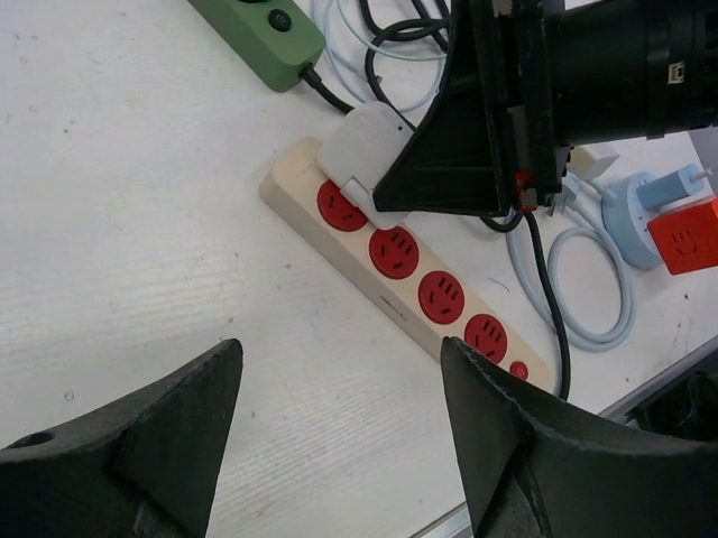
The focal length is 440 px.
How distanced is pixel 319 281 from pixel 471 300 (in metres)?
0.11

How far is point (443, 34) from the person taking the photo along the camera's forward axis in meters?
0.40

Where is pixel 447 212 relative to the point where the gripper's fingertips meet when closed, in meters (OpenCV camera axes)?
(0.051, -0.056, 0.082)

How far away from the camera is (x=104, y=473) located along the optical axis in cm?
6.9

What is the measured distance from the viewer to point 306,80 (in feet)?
1.00

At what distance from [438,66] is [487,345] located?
25.1 centimetres

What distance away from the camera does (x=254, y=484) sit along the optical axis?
0.788ft

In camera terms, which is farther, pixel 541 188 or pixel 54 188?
pixel 54 188

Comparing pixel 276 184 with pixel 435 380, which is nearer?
pixel 276 184

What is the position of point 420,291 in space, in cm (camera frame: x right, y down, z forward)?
(3.5, 1.3, 28.7)

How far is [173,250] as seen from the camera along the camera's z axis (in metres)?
0.25

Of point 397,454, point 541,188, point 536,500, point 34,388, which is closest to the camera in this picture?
point 536,500

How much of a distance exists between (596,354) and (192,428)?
38.7cm

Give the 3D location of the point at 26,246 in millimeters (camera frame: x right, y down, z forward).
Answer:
(-172, -13, 218)

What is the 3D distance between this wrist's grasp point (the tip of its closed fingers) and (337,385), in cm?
13.6

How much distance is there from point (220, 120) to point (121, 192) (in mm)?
78

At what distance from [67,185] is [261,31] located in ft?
0.49

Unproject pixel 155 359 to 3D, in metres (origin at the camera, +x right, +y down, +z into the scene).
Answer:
(-0.113, 0.046, 0.233)

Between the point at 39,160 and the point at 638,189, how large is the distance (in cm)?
50.0

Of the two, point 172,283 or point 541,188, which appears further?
point 172,283

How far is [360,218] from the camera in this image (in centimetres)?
27.6

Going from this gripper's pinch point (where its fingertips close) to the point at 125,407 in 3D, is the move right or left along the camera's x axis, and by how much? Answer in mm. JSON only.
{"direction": "left", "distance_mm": 41}

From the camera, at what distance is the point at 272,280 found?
0.893 feet

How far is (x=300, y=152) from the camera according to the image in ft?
0.89

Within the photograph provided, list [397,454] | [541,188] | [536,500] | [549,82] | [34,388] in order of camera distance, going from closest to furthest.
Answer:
[536,500], [549,82], [541,188], [34,388], [397,454]

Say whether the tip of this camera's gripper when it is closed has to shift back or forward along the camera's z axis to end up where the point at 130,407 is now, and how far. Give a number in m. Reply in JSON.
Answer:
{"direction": "back", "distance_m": 0.059}

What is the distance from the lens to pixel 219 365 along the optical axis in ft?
0.41
